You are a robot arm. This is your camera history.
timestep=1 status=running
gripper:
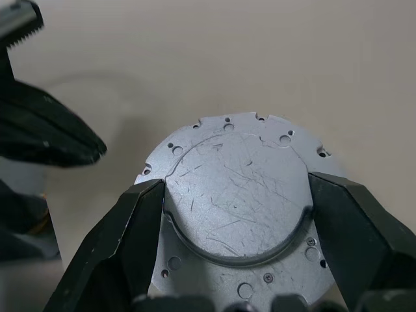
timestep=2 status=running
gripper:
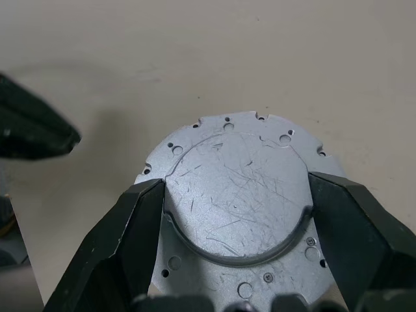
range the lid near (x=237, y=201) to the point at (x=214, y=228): 13 millimetres
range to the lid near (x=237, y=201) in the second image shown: 96 millimetres
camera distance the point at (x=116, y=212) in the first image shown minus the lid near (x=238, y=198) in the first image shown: -24 millimetres
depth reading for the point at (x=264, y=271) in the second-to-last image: 86 millimetres
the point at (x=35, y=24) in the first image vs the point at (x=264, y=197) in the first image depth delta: 41 millimetres
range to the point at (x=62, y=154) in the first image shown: 110 millimetres
